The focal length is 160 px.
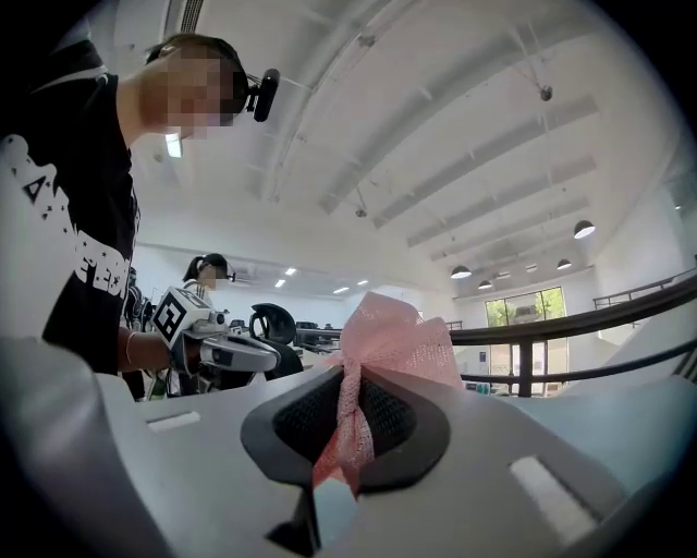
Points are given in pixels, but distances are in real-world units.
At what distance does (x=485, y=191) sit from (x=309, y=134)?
3846 mm

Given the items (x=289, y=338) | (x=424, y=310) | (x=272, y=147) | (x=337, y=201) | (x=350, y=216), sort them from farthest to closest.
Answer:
(x=424, y=310), (x=350, y=216), (x=337, y=201), (x=272, y=147), (x=289, y=338)

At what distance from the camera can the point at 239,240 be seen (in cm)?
282.0

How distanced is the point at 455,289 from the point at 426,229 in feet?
10.574

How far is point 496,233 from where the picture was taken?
378.7 cm

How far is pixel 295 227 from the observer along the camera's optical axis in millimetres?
3408

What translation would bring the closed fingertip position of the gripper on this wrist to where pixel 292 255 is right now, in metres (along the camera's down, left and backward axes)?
(-0.642, 1.115, -3.298)

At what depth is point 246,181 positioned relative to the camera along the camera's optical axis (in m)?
2.507

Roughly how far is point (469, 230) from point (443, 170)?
234.2 centimetres

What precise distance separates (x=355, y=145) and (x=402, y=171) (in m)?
1.088

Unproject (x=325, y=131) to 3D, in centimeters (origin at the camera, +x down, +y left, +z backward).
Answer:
(-223.8, 29.4, -191.7)

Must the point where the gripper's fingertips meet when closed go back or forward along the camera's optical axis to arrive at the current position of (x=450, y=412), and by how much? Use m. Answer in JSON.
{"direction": "back", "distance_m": 0.054}

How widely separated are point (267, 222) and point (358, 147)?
87.41 inches

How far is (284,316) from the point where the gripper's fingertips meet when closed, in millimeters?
552

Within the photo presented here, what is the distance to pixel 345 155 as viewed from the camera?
235.2cm

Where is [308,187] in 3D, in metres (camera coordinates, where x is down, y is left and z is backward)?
(-1.895, 0.722, -2.982)

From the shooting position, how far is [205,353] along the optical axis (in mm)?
171

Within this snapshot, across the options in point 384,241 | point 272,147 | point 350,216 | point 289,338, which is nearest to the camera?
point 289,338

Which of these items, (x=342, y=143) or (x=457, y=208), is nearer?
(x=342, y=143)

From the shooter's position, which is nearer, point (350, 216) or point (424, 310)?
point (350, 216)

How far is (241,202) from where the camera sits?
2.761m

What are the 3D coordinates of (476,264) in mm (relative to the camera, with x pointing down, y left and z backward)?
(-715, -4963, -5258)

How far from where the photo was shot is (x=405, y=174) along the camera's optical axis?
2.821m

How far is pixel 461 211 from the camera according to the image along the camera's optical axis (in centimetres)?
365.7

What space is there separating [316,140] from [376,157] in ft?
3.293

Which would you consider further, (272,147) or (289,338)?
(272,147)

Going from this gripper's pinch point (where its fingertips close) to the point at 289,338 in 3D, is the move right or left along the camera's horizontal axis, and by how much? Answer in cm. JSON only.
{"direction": "left", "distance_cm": 19.8}
